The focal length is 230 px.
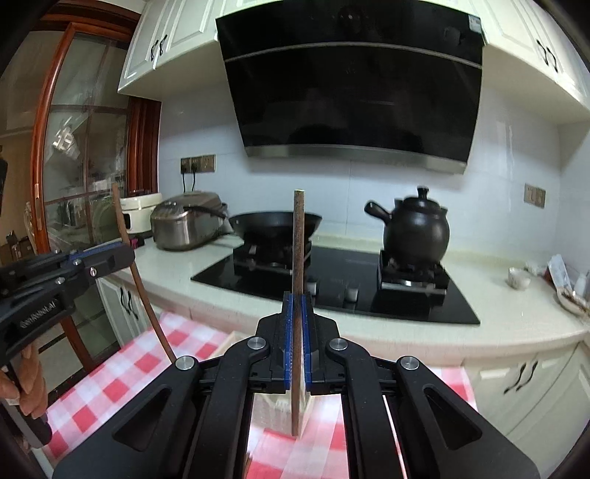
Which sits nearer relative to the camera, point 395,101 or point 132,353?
point 132,353

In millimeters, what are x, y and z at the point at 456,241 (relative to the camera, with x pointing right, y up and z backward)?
(709, 9, -830)

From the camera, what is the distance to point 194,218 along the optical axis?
32.62 inches

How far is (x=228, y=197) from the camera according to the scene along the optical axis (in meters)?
1.101

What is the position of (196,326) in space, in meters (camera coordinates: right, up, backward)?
(-0.274, -0.227, -0.555)

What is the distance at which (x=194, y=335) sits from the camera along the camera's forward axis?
51.5 centimetres

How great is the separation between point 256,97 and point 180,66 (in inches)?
17.60

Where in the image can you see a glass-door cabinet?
[74, 165]

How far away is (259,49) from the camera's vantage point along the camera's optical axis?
55.7 centimetres

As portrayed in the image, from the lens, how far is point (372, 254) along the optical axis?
2.808ft

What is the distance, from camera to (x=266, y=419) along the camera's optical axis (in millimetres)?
271

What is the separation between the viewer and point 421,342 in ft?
1.237

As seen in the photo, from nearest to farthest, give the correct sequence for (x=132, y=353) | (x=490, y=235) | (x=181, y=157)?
(x=132, y=353), (x=490, y=235), (x=181, y=157)

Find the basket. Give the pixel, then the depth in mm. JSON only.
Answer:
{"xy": [269, 409], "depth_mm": 257}

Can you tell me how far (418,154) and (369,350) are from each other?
681 mm

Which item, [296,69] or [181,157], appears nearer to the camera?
[296,69]

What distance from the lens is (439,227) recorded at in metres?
0.528

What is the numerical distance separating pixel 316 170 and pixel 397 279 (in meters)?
0.576

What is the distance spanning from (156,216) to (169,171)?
55.8cm
